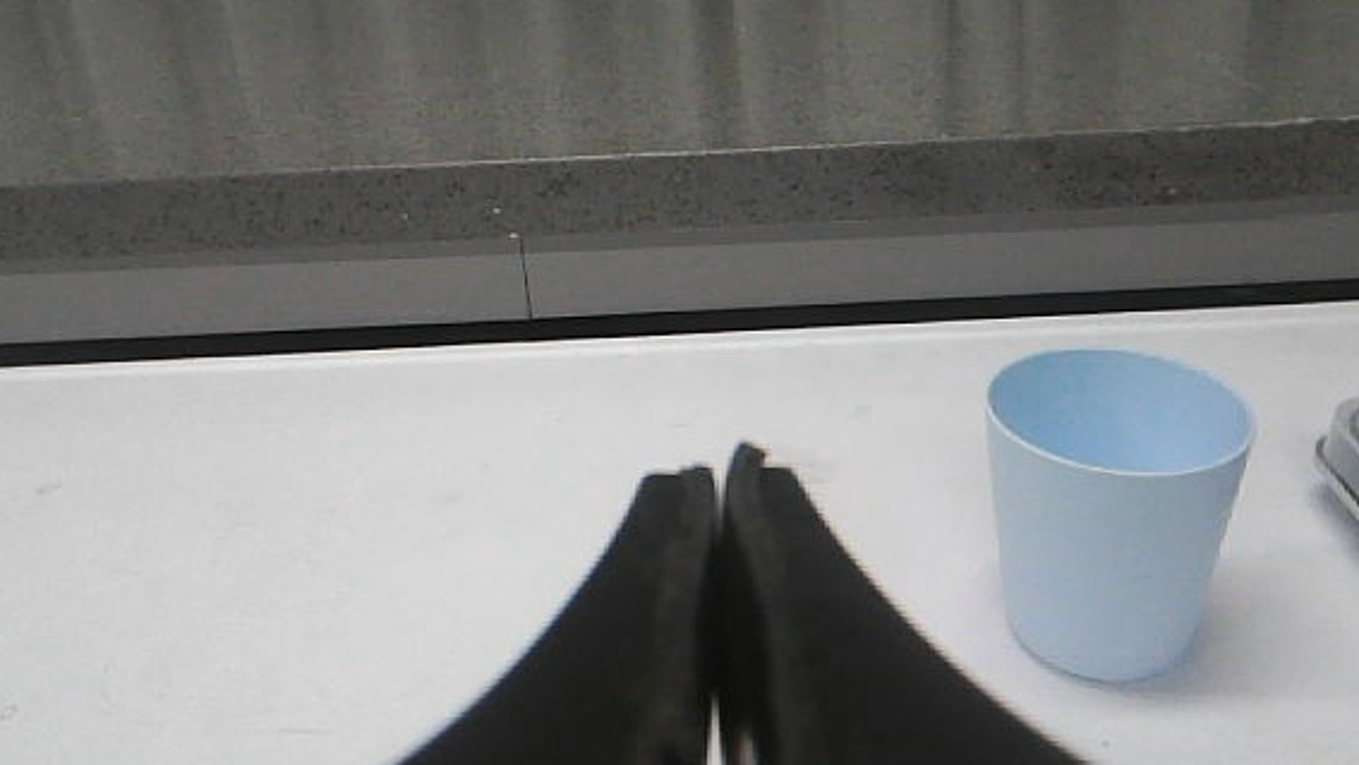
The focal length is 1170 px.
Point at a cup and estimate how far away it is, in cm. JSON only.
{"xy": [1122, 447], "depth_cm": 39.0}
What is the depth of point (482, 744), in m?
0.070
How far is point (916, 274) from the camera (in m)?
0.591
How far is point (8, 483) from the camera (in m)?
0.495
